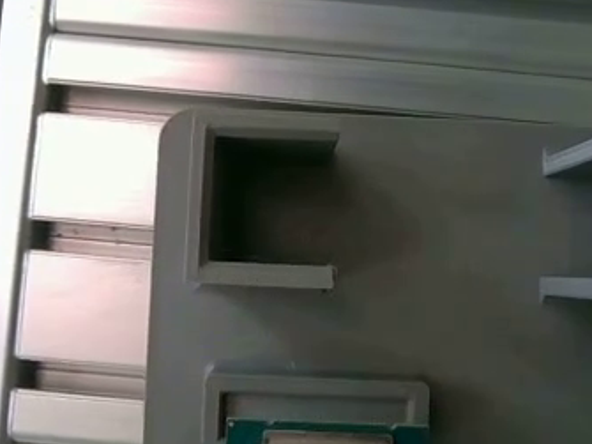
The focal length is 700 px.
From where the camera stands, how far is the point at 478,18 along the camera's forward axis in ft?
0.681

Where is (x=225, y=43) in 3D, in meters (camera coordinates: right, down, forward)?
(-0.021, -0.052, 0.206)

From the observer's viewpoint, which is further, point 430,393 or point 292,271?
point 430,393

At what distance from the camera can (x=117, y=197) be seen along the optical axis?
20.1 centimetres

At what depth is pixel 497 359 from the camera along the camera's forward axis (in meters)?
0.194

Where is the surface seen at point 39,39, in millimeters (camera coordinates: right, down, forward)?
(-75, -53, 203)

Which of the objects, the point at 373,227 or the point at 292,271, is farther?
the point at 373,227

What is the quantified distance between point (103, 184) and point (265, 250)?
5.1 centimetres

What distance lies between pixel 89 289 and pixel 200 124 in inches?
2.73

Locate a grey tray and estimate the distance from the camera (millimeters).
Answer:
(479,379), 194 millimeters

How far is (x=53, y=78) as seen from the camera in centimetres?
20.3

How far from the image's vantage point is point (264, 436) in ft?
0.499

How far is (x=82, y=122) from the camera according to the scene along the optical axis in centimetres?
20.2

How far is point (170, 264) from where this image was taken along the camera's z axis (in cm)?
19.4

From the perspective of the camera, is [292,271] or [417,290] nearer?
[292,271]

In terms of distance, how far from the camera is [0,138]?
0.201 metres

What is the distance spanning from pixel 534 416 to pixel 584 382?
17 millimetres

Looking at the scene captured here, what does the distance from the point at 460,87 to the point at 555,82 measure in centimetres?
2.8
